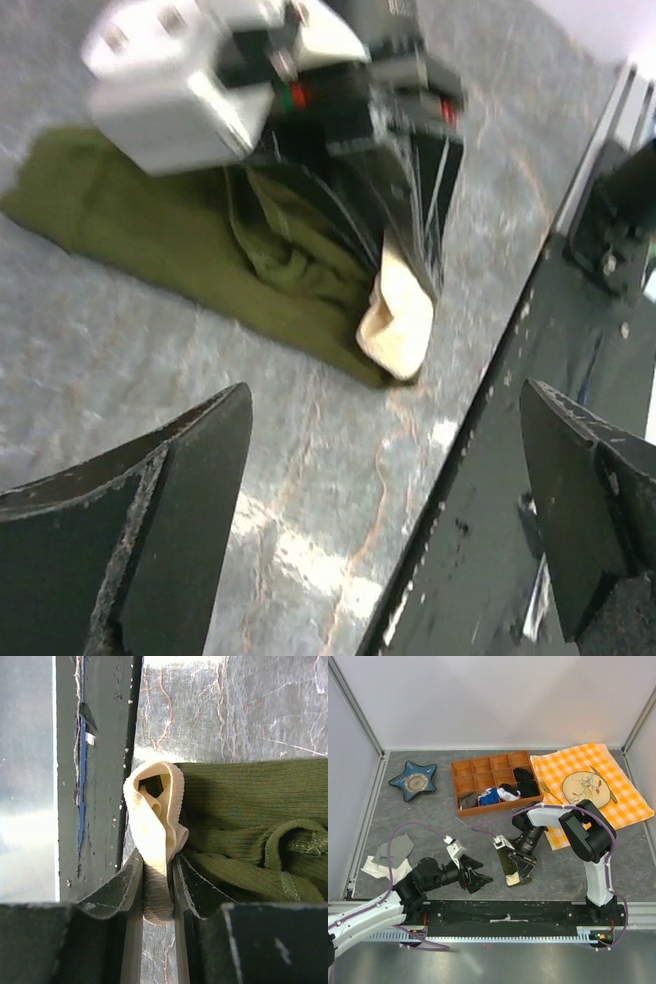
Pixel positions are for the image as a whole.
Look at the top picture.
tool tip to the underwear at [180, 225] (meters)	0.155
